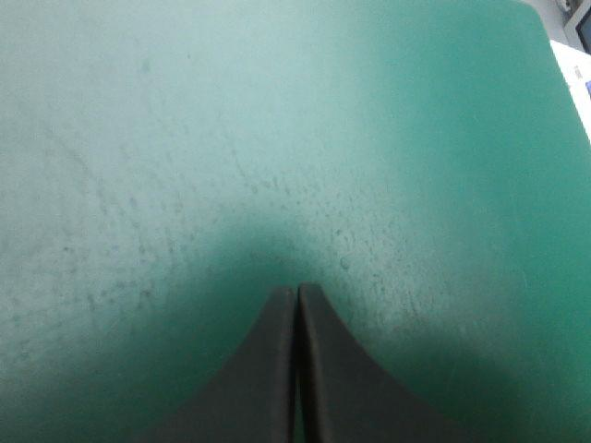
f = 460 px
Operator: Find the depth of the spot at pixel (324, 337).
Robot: Approximately 8.8 cm.
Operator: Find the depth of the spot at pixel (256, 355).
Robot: Approximately 8.3 cm.
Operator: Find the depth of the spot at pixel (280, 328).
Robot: Approximately 9.2 cm.
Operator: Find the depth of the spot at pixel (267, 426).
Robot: Approximately 6.1 cm.
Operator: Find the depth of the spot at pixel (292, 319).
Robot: Approximately 9.8 cm.
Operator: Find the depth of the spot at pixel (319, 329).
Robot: Approximately 9.2 cm.
